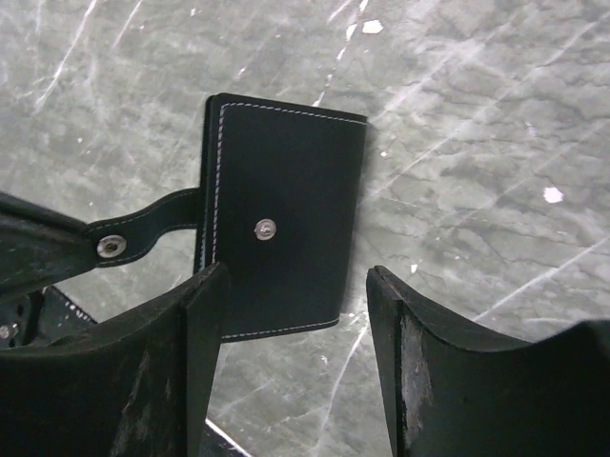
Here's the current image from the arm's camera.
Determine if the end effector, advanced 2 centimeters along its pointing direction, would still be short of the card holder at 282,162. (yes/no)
yes
